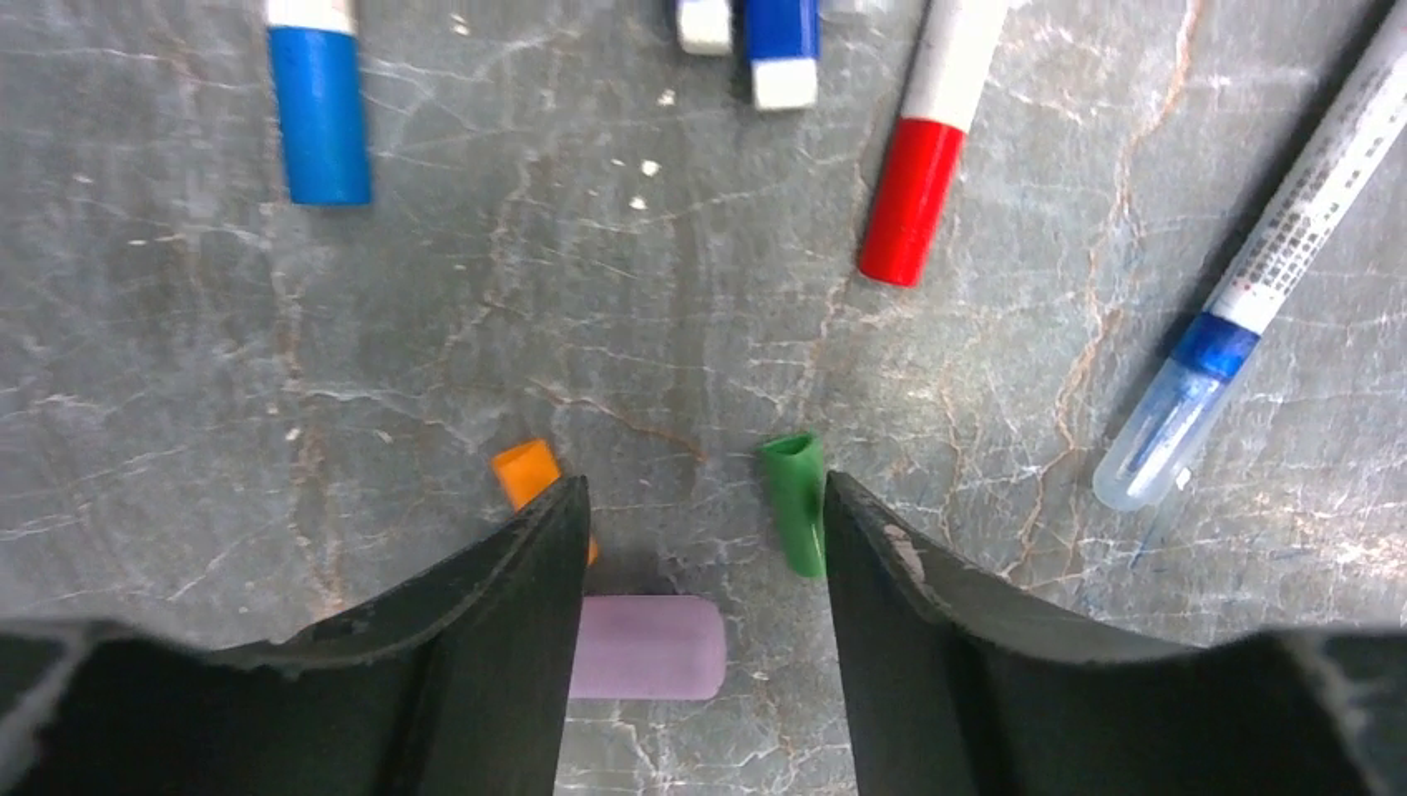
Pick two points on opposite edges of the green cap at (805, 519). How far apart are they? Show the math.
Real size ≈ 3.4 cm
Opposite edges: (787, 437), (818, 576)
Size in pixels = √((818 − 787)² + (576 − 437)²) = 142 px
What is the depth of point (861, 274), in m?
0.147
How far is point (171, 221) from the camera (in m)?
0.151
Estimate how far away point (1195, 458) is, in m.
0.155
